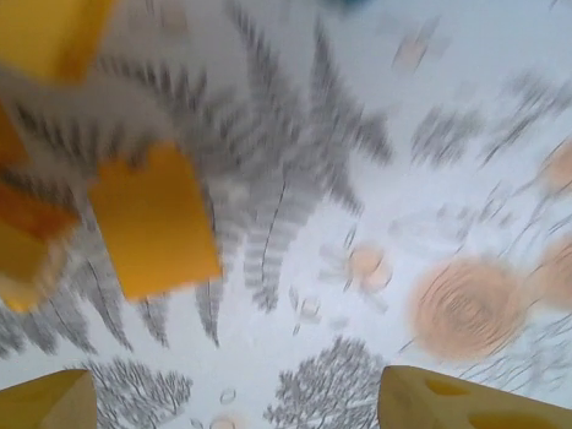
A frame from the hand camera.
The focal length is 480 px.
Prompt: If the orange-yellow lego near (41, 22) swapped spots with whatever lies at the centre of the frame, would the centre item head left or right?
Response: left

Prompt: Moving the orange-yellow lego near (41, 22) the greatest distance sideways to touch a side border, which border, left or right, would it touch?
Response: right

